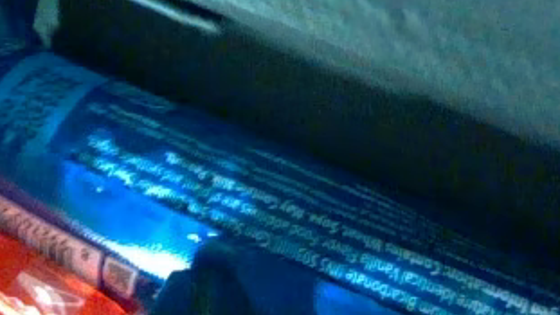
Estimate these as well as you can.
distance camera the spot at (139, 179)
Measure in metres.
Estimated at 0.098 m.

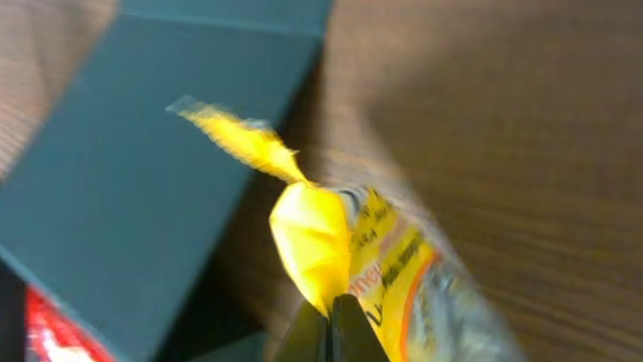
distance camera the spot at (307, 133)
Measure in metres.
Estimated at 0.231 m.

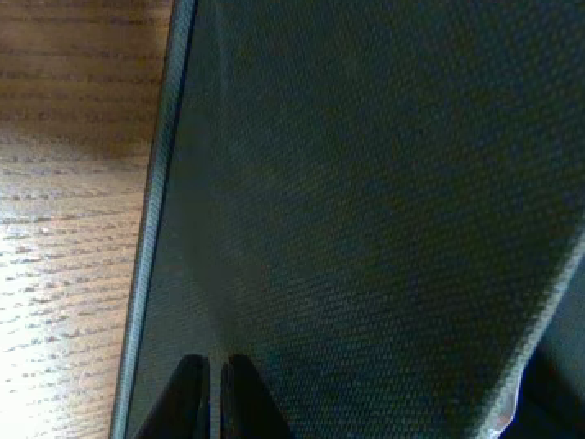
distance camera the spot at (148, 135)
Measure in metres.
Estimated at 0.112 m.

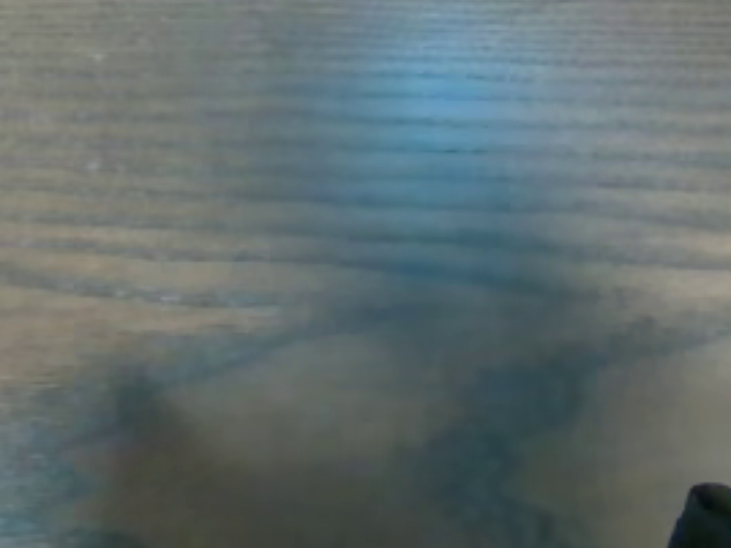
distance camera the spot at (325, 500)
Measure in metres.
Estimated at 0.175 m.

